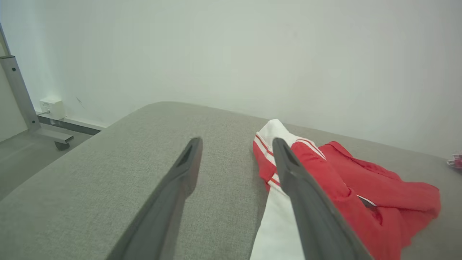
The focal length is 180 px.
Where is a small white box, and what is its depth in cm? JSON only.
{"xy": [52, 105], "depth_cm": 78.5}
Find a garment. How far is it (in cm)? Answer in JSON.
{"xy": [352, 179], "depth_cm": 26.8}
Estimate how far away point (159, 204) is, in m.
0.07
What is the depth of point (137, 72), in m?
0.68
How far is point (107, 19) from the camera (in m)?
0.61
